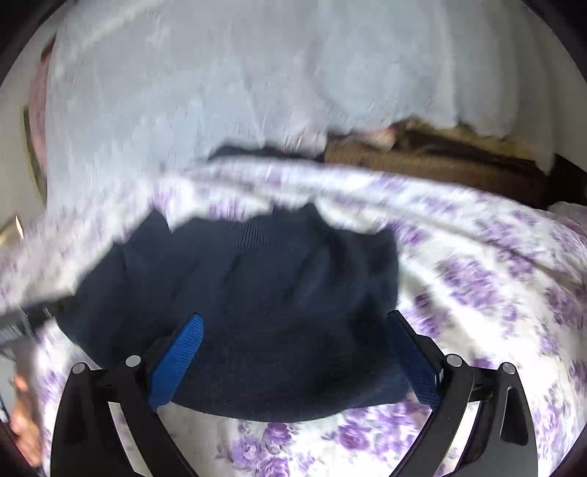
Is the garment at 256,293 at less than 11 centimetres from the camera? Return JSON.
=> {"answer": false}
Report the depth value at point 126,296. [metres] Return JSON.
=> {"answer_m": 0.180}
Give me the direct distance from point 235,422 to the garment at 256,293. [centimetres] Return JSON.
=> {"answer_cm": 10.4}
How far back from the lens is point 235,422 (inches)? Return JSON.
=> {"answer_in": 4.1}
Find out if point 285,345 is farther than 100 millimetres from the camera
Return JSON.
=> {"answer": true}
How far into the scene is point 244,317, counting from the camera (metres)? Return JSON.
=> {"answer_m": 0.164}
